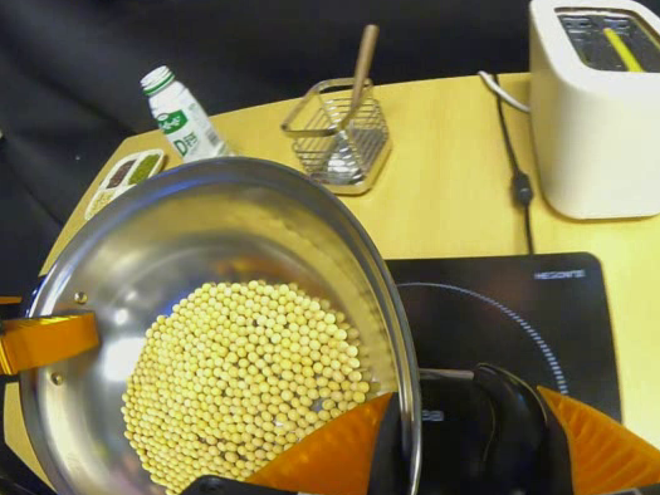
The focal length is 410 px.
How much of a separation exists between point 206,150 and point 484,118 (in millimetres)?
359

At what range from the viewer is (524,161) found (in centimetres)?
38.5

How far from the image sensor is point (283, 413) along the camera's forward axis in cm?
19.6

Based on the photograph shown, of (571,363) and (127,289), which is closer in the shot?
(571,363)

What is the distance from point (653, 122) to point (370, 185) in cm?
29.9

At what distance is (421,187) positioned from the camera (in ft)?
1.381

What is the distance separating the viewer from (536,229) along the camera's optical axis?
330 millimetres

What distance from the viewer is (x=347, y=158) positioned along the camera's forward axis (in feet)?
1.378

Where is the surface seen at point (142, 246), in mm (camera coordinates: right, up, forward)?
(-132, -2, 260)

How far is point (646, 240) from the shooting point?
271mm

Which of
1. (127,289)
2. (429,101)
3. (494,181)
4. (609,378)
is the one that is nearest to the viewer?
(609,378)

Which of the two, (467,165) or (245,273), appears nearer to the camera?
(245,273)

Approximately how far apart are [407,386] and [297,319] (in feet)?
0.363

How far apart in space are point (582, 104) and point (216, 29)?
26.72 inches

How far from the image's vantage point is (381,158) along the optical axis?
45.3cm

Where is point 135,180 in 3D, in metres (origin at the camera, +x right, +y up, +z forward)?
(-0.355, 0.120, 0.653)

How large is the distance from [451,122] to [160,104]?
368 mm

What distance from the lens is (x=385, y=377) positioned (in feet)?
0.581

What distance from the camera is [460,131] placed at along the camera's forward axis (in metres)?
0.457

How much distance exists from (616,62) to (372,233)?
0.941 ft

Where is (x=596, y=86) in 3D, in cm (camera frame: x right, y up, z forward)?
(16.3, 11.9, 19.7)

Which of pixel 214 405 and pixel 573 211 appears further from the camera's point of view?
pixel 573 211

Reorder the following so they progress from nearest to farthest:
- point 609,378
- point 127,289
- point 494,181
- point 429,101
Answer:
1. point 609,378
2. point 127,289
3. point 494,181
4. point 429,101
